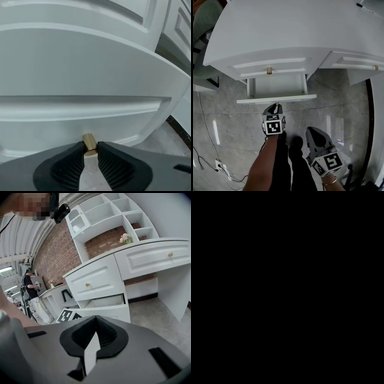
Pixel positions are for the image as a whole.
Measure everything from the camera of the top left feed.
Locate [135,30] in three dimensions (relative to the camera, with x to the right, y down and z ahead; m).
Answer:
(0.086, -0.140, 0.158)

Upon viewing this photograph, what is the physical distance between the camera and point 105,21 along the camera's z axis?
0.135 metres

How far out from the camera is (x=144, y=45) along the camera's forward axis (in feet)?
0.608

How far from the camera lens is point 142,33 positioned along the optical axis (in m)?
0.166

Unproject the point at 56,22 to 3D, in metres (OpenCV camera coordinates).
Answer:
(-0.061, -0.121, 0.112)

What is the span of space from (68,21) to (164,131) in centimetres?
109.5

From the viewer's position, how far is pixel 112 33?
0.497 feet

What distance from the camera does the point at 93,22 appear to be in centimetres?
13.0

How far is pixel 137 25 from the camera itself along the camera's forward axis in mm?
154

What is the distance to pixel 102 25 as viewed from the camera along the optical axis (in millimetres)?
138

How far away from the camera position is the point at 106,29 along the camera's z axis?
143 mm

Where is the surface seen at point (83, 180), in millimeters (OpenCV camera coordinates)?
(-52, 415, 318)

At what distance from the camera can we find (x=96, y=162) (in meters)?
0.410

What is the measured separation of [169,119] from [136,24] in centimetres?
114.6
